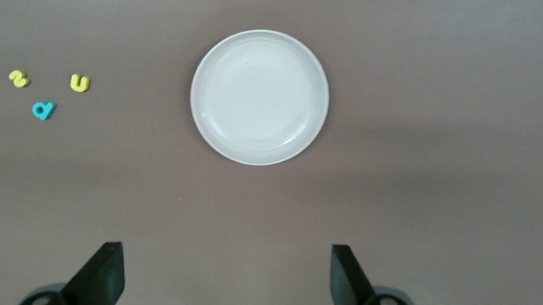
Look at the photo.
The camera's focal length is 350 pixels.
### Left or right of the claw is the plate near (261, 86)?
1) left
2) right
2

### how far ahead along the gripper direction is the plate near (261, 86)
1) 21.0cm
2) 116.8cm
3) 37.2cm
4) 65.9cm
3

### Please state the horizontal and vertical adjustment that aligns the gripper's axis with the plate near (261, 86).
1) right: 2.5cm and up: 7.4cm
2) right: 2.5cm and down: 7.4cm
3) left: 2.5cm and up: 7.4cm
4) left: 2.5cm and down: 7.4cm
1

